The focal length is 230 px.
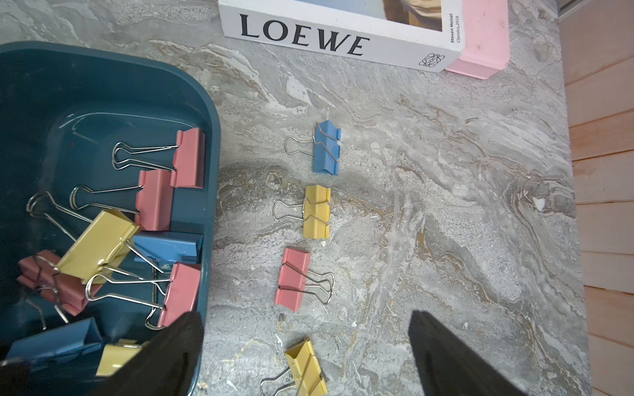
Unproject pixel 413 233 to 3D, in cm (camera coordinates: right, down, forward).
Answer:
(11.4, 3.9, 28.0)

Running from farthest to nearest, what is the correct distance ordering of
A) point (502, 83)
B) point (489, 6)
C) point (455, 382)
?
1. point (502, 83)
2. point (489, 6)
3. point (455, 382)

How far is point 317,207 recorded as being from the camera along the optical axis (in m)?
0.231

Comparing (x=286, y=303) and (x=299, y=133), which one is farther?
(x=299, y=133)

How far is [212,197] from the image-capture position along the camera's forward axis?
0.163m

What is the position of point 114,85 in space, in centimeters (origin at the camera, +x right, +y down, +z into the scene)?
(-16.9, -8.8, 18.2)

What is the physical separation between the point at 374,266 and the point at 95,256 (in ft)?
0.840

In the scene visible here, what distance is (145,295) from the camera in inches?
7.84

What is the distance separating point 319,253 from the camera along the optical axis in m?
0.249

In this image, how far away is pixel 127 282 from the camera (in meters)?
0.194

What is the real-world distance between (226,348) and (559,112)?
54.4cm

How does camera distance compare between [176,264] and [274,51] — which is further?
[274,51]

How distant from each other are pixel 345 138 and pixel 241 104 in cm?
12.1

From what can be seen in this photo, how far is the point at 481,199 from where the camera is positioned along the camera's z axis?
31.1 centimetres

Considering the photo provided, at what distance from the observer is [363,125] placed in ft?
0.905

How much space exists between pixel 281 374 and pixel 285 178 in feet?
0.600

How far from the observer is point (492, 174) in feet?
1.048
